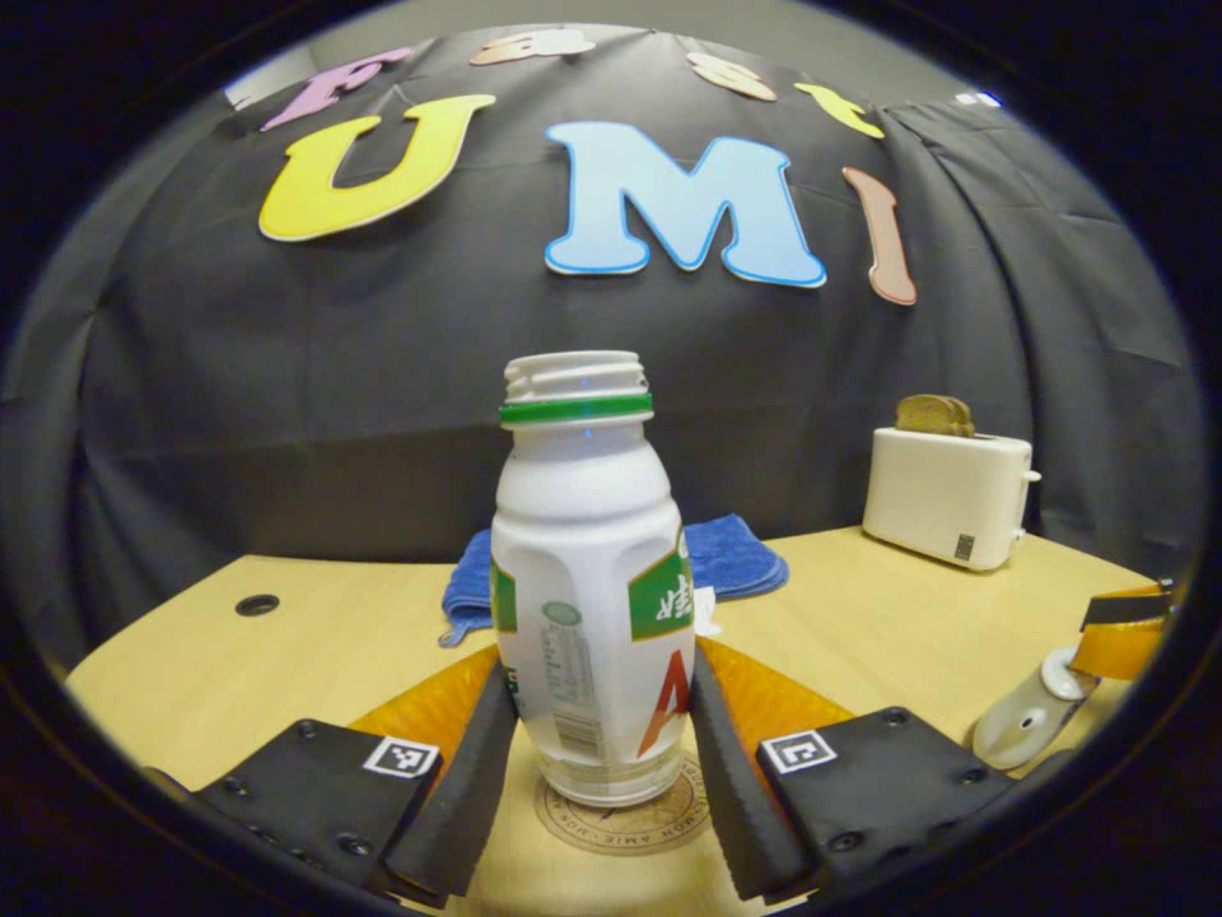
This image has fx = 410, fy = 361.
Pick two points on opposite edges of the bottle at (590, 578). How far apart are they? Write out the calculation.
Physical size ≈ 5.3 cm
Opposite edges: (490, 586), (691, 572)
Size in pixels = √((691 - 490)² + (586 - 572)²) = 201 px
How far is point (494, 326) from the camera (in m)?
0.421
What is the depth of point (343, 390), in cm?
40.9
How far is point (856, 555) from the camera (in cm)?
45.4
